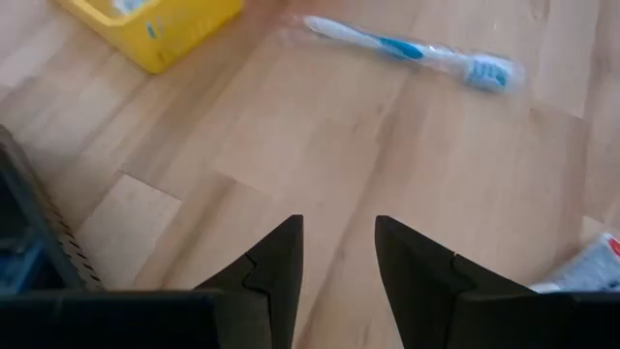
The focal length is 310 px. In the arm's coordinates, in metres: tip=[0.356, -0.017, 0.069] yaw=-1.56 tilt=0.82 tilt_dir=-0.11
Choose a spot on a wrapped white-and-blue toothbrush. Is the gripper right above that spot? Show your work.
Wrapped white-and-blue toothbrush: at (407, 48)
Spot straight below the gripper: (315, 270)
Offset right in the image: about 0.066 m
Offset up in the image: about 0.155 m
Image right, in the arm's axes = (cos(yaw), sin(yaw)) = (cos(-1.56), sin(-1.56)) = (0.011, -1.000)
Image up, in the arm's axes = (-sin(yaw), cos(yaw)) = (1.000, 0.011)
Move = offset right * image right + offset up * image up = 0.066 * (0.011, -1.000) + 0.155 * (1.000, 0.011) = (0.156, -0.064) m
Target = tip + move = (0.356, -0.017) + (0.156, -0.064) = (0.512, -0.081) m
Length of the move = sqrt(0.156^2 + (-0.064)^2) = 0.169 m
Lined up (within 0.02 m)? 0.169 >= 0.02, so no
